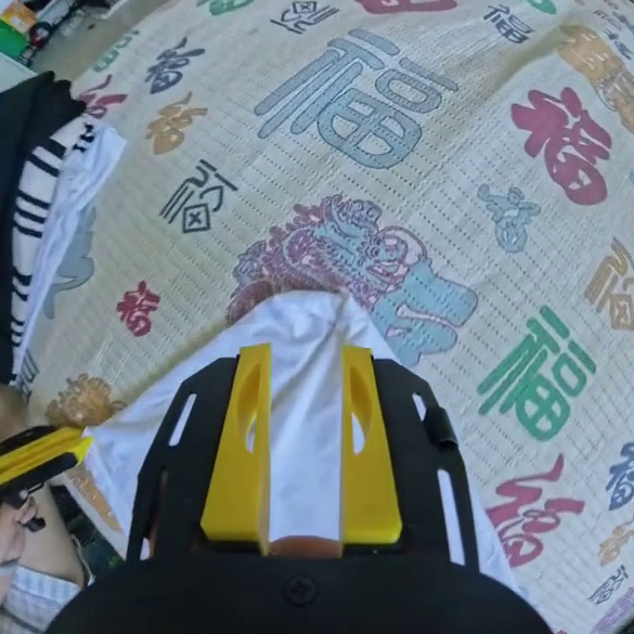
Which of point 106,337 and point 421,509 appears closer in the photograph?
point 421,509

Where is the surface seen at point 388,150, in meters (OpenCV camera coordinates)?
(0.058, -0.136, 0.225)

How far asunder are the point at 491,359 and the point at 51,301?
434mm

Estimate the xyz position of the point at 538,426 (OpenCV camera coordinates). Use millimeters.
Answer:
(181, 83, 198)

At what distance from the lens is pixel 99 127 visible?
0.811 feet

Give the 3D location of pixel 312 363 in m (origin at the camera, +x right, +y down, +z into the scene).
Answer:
(-0.003, 0.034, 0.223)

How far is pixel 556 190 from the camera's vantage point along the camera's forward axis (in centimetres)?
20.5

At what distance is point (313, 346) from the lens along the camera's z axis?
0.223 metres

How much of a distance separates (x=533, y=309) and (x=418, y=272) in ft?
0.322

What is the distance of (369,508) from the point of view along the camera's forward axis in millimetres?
58

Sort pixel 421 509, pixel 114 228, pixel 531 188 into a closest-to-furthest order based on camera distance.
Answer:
1. pixel 421 509
2. pixel 531 188
3. pixel 114 228

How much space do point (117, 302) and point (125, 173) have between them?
133mm

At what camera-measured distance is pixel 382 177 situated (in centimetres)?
22.5

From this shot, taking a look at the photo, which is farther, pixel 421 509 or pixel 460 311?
pixel 460 311

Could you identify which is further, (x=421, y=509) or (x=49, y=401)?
(x=49, y=401)

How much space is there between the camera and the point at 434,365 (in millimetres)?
213

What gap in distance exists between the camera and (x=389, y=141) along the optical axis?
0.739 feet

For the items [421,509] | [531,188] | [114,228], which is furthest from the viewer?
[114,228]

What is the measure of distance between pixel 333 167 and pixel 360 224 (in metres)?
0.054

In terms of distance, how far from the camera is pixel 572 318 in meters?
0.199

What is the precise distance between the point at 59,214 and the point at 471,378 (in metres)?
0.423

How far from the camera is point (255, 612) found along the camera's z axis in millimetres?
34

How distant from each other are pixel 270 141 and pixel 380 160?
3.68 inches
